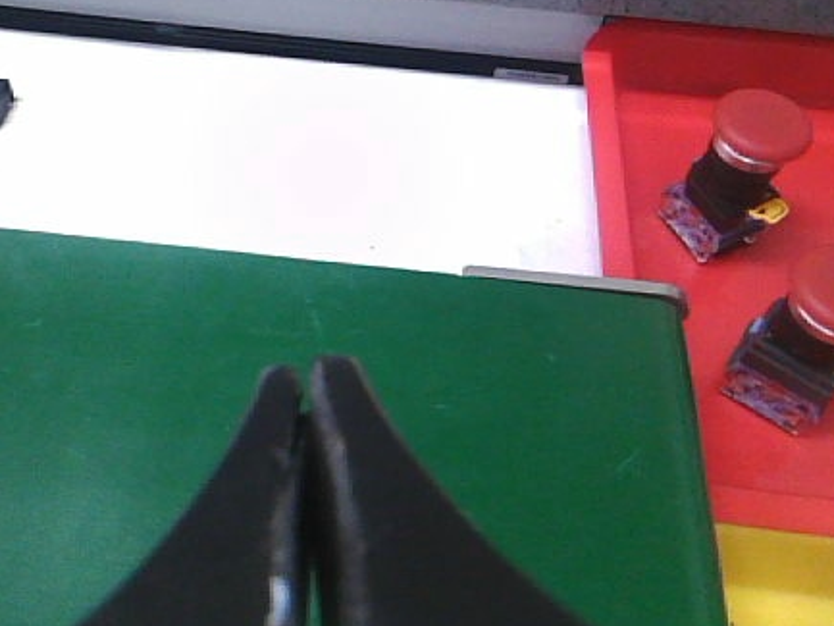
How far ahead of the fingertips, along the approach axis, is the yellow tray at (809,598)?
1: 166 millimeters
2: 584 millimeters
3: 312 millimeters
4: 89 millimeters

1

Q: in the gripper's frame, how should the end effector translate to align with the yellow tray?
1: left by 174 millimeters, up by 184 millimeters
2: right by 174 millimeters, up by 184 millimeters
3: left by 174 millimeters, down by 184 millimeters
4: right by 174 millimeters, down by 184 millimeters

4

